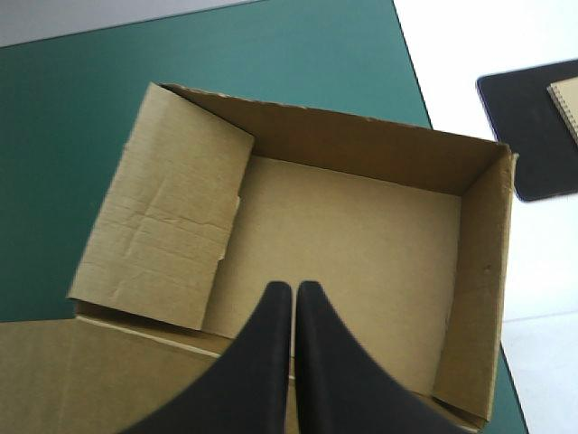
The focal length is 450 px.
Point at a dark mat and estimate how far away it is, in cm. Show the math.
Location: (528, 126)
Endpoints: (526, 69), (549, 198)
Size in the image = sqrt((549 - 526)^2 + (198 - 69)^2) = 131 px
Actual size: about 14.4 cm
Distance = focal length * actual size / size in the image = 450 * 14.4 / 131 = 49.5 cm
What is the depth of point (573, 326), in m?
0.420
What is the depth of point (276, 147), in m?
0.428
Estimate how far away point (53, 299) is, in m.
0.429
